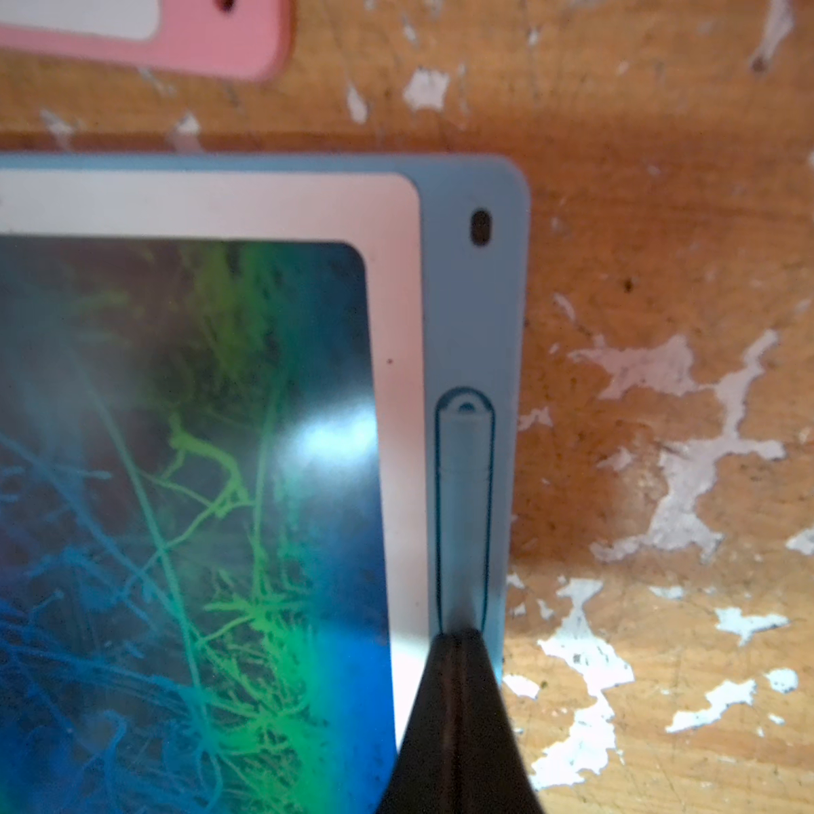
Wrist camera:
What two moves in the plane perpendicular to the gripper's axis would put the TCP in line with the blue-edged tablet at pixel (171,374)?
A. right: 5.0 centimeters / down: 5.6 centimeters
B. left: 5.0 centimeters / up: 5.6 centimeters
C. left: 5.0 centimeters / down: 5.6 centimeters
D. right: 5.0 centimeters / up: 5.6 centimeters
B
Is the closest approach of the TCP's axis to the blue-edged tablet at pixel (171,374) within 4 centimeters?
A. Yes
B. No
B
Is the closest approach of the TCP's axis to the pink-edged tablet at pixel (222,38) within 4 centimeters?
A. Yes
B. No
B
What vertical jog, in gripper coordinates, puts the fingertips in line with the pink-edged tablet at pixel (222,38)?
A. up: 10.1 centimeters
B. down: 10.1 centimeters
A
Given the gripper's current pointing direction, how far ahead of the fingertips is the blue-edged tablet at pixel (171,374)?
0.9 centimeters
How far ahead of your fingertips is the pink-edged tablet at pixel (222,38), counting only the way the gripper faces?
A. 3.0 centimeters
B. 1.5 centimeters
B
